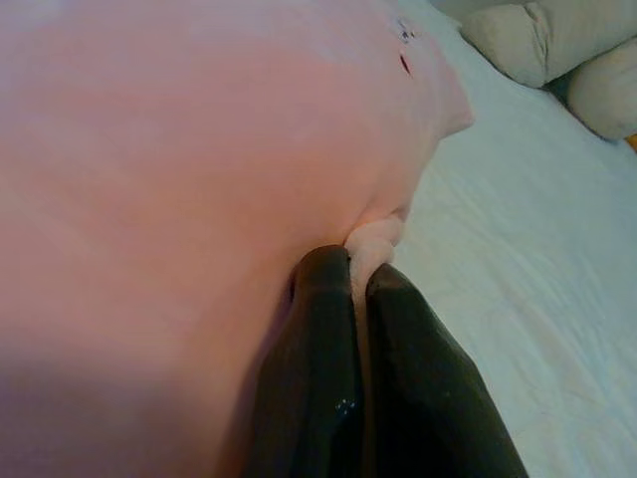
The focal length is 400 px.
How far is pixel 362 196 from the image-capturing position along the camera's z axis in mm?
103

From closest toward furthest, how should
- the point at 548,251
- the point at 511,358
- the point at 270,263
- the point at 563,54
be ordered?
the point at 270,263
the point at 511,358
the point at 548,251
the point at 563,54

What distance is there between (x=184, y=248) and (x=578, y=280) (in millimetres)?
520

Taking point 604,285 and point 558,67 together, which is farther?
point 558,67

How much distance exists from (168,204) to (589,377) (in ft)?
1.40

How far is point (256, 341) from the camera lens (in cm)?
7.8

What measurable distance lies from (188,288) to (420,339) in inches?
1.75

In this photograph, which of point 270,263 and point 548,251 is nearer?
point 270,263

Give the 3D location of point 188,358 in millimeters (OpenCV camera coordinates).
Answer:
(-24, 23, 74)

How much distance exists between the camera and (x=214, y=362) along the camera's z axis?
7.5 cm

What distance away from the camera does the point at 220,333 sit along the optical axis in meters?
0.08

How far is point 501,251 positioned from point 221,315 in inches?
16.41

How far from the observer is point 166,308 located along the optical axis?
0.08 metres

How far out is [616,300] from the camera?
1.594 ft

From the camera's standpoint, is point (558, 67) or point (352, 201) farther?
point (558, 67)

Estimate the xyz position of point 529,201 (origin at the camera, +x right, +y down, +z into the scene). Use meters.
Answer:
(0.283, -0.044, 0.544)

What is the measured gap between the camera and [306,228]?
0.303ft

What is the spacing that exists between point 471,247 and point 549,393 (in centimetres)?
14.8

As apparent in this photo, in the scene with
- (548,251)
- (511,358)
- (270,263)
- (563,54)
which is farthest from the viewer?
(563,54)

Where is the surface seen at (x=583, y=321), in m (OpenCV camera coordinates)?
(0.280, 0.092, 0.426)

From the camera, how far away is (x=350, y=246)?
0.09 m

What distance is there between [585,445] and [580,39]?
917 mm

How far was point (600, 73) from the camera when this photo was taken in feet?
2.94
